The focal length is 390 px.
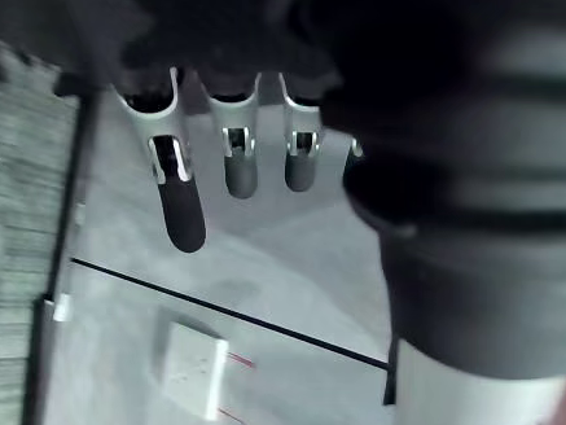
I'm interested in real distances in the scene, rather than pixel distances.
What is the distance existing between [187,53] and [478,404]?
0.309 ft

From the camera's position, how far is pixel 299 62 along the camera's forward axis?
82 mm

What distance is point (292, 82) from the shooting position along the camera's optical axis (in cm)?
12.6

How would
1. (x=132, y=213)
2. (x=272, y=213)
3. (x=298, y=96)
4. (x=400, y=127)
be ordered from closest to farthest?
(x=400, y=127)
(x=298, y=96)
(x=272, y=213)
(x=132, y=213)

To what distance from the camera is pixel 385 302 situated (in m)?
0.29

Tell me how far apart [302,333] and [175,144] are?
0.24 m

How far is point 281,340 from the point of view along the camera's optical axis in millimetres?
349

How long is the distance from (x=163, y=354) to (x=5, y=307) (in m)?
0.28

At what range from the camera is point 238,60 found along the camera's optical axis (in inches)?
3.36

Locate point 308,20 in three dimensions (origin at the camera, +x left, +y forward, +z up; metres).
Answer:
(-0.005, 0.071, 0.033)

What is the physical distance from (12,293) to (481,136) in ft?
2.19

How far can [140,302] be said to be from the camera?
1.645 feet

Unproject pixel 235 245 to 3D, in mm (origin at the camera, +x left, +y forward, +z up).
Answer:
(50, 406, -35)

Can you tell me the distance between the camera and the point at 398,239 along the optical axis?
66mm

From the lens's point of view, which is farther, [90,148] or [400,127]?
[90,148]

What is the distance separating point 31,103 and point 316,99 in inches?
22.94

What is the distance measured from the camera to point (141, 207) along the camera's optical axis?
20.92 inches

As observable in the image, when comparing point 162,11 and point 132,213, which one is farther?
point 132,213

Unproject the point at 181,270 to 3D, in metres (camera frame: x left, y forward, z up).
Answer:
(0.119, 0.455, -0.069)

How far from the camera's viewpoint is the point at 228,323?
15.53 inches

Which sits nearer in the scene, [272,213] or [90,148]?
[272,213]

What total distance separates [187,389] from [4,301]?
327 mm

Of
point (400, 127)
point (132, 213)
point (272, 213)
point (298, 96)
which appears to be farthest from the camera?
point (132, 213)
